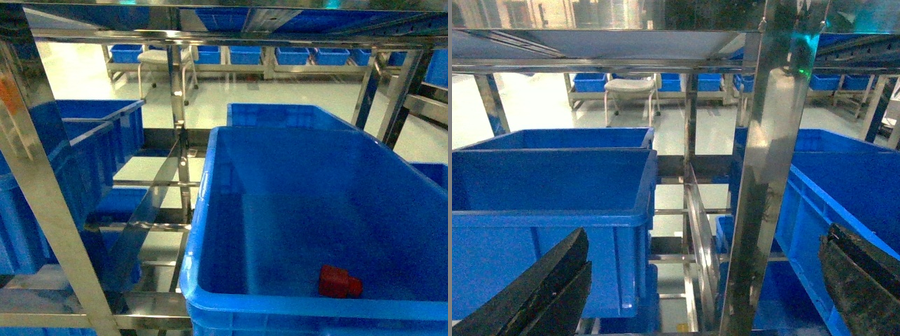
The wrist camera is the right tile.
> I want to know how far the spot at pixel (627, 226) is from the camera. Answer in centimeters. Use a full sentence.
In camera coordinates, the spot at pixel (627, 226) has a depth of 35.1 centimeters.
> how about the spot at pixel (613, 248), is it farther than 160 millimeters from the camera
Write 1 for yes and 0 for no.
1
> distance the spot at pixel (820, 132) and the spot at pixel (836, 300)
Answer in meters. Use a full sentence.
The segment joining the spot at pixel (820, 132) and the spot at pixel (836, 300) has a length of 1.060 meters.
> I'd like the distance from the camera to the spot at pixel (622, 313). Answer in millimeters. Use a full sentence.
The spot at pixel (622, 313) appears at a camera distance of 399 millimeters.
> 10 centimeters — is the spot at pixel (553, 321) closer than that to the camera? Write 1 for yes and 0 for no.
1
